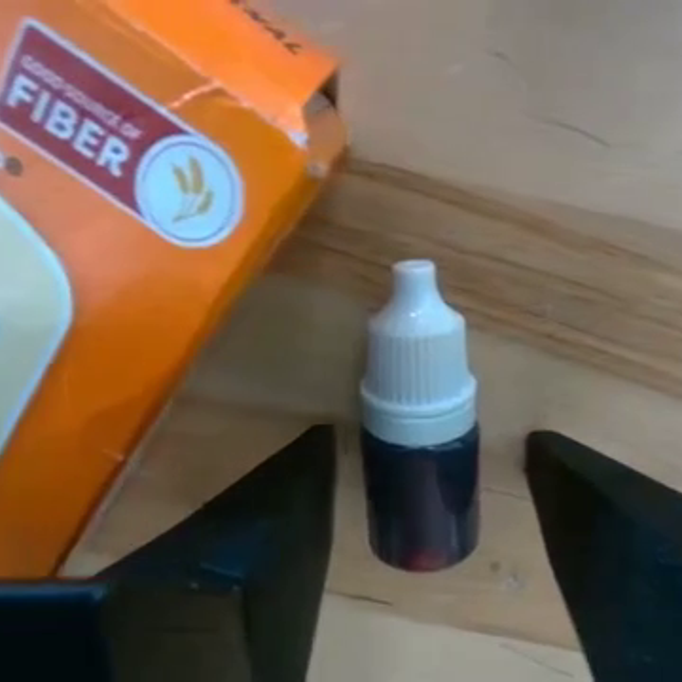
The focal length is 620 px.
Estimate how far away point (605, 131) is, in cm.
8.5
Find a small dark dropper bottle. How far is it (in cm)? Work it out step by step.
Location: (419, 381)
Edge pixels: (365, 417), (475, 414)
Span in pixels = √((475 − 365)² + (417 − 414)²) = 110 px
True span ≈ 1.6 cm
Depth = focal length × true span / span in pixels = 620 × 1.6 / 110 = 9.0 cm
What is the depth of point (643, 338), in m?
0.097
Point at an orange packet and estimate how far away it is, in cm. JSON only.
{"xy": [53, 160], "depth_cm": 5.3}
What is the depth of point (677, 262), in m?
0.092
